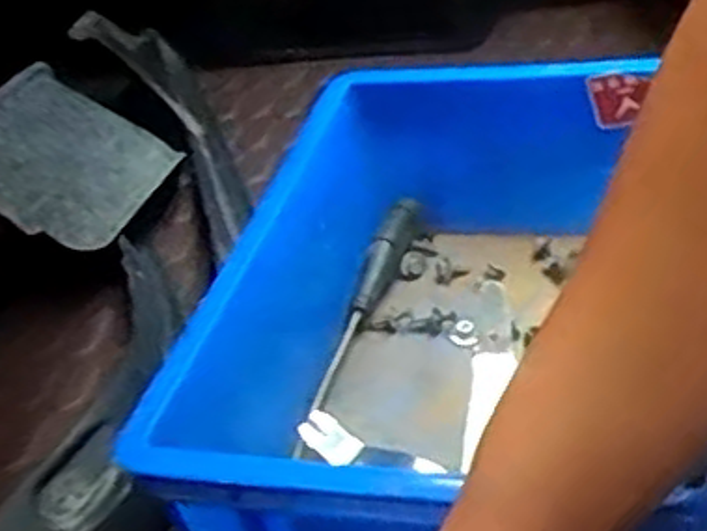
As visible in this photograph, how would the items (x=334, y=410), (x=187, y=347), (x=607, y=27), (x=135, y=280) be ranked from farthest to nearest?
(x=607, y=27) → (x=135, y=280) → (x=334, y=410) → (x=187, y=347)

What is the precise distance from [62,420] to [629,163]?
47.4cm

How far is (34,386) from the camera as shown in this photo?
28.16 inches

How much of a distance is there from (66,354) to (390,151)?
257mm

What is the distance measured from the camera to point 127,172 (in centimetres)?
81.4

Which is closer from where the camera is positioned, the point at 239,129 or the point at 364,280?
the point at 364,280

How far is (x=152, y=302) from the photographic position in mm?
796

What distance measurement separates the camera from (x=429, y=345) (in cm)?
66.8

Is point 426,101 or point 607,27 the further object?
point 607,27

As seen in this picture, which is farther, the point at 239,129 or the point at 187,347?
the point at 239,129

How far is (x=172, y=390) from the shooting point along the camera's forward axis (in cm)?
50.0

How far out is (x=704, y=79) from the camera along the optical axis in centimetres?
32.8

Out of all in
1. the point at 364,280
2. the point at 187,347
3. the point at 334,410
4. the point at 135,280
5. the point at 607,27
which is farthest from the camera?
the point at 607,27

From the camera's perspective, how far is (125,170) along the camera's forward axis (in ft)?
2.672

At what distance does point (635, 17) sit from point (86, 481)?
62.0 cm

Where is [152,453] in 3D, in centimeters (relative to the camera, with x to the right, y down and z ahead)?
(-8.5, 8.0, 46.2)

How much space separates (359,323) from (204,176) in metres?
0.257

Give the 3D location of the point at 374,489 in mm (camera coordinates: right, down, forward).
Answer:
(8, 90, 434)

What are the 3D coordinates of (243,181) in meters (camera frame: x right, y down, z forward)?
(-0.089, -0.068, 0.873)

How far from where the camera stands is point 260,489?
44.5 centimetres

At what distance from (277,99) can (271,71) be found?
0.046 metres

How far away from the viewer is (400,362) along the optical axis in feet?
2.174

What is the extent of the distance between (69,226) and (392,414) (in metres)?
0.283
